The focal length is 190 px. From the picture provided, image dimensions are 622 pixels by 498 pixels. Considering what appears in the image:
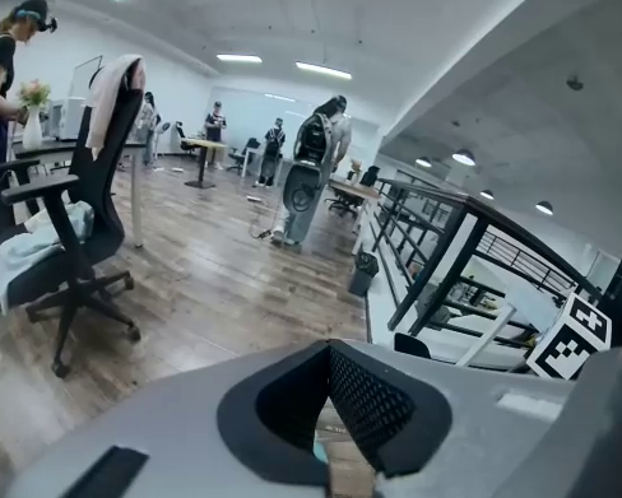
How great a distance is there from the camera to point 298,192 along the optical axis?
1.709 m

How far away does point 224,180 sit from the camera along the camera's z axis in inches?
148.76

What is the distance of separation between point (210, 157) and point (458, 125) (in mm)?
6552

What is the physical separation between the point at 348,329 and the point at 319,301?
11.70 inches

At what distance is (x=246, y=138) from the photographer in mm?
4829

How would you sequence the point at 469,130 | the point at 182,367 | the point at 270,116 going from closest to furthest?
the point at 182,367 → the point at 469,130 → the point at 270,116

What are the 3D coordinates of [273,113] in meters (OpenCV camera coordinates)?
(-1.056, -3.576, 4.473)

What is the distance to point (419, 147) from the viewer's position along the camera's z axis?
5666 mm

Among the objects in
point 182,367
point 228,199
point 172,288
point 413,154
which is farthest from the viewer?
point 413,154

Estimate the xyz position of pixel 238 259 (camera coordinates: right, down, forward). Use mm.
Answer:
(-592, 85, 1552)

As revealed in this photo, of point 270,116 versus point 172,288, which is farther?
point 270,116

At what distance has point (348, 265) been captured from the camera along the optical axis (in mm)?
2029

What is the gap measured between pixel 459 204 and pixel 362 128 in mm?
4618

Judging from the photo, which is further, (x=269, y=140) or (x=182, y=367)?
(x=269, y=140)

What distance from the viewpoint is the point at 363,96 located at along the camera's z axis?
3873mm

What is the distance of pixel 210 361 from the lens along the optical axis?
770mm

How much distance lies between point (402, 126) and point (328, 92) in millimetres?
2210

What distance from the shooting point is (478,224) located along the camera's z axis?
0.788 m

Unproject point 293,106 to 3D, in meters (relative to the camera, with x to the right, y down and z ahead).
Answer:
(-0.506, -3.693, 4.313)

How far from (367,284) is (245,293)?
929 mm

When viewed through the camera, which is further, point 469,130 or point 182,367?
point 469,130

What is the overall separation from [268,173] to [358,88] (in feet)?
10.211

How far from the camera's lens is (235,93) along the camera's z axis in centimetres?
435.0
